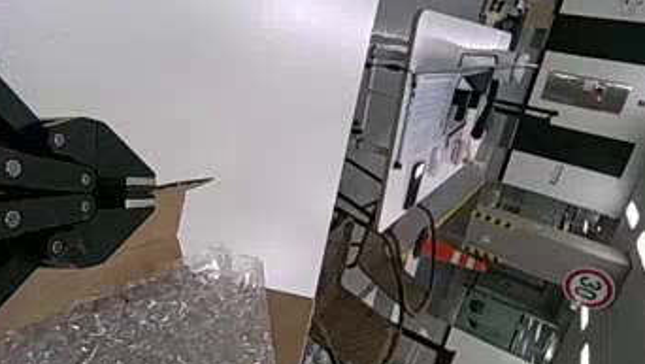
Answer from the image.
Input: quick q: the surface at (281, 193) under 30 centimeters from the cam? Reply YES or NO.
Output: NO.
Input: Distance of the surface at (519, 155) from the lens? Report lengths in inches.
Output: Roughly 377.6 inches from the viewpoint.
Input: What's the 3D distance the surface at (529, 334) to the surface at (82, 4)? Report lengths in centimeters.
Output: Somewhere around 1074.1 centimeters.
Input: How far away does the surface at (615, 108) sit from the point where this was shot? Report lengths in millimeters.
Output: About 8459 millimeters from the camera.
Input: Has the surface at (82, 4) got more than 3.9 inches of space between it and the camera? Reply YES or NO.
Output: YES.
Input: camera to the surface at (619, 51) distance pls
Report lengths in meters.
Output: Roughly 8.272 meters from the viewpoint.
